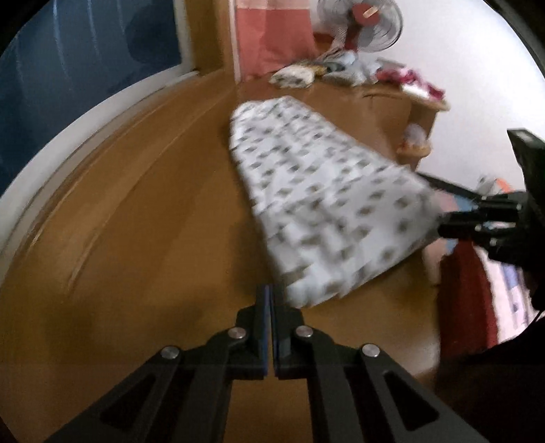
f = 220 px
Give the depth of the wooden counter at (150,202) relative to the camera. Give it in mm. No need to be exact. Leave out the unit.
291
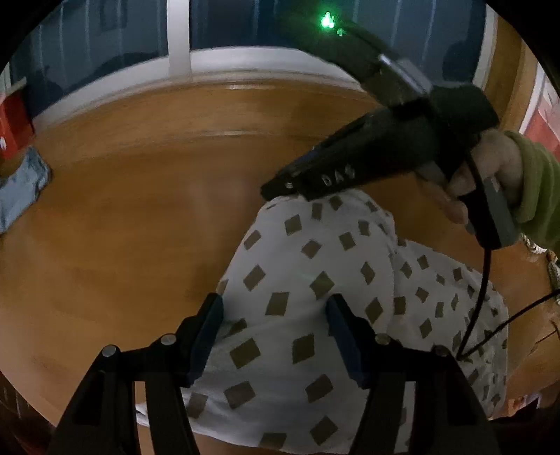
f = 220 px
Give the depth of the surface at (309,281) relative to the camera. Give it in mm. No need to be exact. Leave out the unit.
126
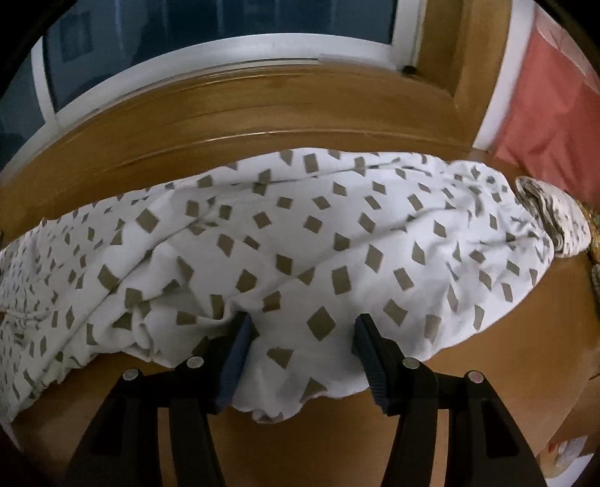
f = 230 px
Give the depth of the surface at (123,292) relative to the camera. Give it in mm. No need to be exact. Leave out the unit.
105
